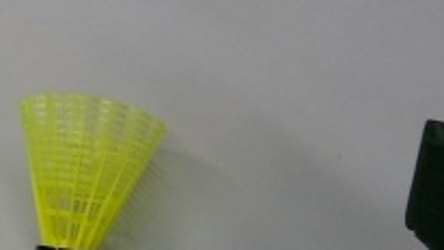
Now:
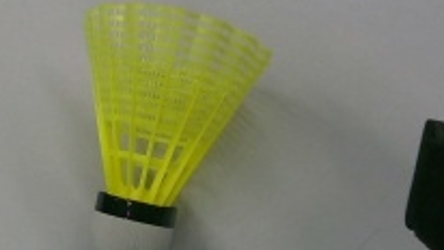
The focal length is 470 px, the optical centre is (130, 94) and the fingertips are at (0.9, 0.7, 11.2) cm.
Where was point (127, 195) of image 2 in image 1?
[57, 244]
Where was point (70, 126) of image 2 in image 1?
[13, 195]
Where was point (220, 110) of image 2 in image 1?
[126, 171]
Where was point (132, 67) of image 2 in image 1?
[53, 142]
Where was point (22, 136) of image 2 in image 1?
out of view
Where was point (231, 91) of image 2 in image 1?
[133, 155]
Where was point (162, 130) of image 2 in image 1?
[80, 190]
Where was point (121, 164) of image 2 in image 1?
[51, 220]
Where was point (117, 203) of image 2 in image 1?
out of view
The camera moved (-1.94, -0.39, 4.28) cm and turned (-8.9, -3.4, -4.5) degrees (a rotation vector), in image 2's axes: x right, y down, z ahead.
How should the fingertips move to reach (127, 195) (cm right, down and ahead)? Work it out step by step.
Same point in image 1: (57, 244)
Lens distortion: small
Corrected for the turn = (57, 244) rotated by (8.9, 3.4, 4.5) degrees = (79, 161)
Parallax in x = 79 - 127 = -48 px
Pixels from centre = 79 - 130 = -51 px
Depth = (focal length * move right - pixels from centre * move ahead) / parallax = (470 * (-1.94) - (-51) * 4.28) / (-48) = (-911.8 - (-218.28)) / (-48) = -693.52 / (-48) = 14.4 cm
Right of the camera = (x - centre x) * depth / focal length = (127 - 130) * 14.4 / 470 = -0.1 cm
Down from the camera = (y - centre y) * depth / focal length = (195 - 94) * 14.4 / 470 = 3.1 cm
From the fingertips = (right, down, depth) - fingertips = (-0.1, 3.1, 14.4) - (0.9, 0.7, 11.2) = (-1.0, 2.4, 3.2) cm
Between the fingers? no
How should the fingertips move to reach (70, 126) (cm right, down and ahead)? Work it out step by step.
Same point in image 1: (13, 195)
Lens distortion: small
Corrected for the turn = (13, 195) rotated by (8.9, 3.4, 4.5) degrees = (40, 112)
Parallax in x = 40 - 70 = -30 px
Pixels from centre = 40 - 130 = -90 px
Depth = (focal length * move right - pixels from centre * move ahead) / parallax = (470 * (-1.94) - (-90) * 4.28) / (-30) = (-911.8 - (-385.2)) / (-30) = -526.6 / (-30) = 17.6 cm
Right of the camera = (x - centre x) * depth / focal length = (70 - 130) * 17.6 / 470 = -2.2 cm
Down from the camera = (y - centre y) * depth / focal length = (126 - 94) * 17.6 / 470 = 1.2 cm
From the fingertips = (right, down, depth) - fingertips = (-2.2, 1.2, 17.6) - (0.9, 0.7, 11.2) = (-3.1, 0.5, 6.4) cm
Between the fingers? no
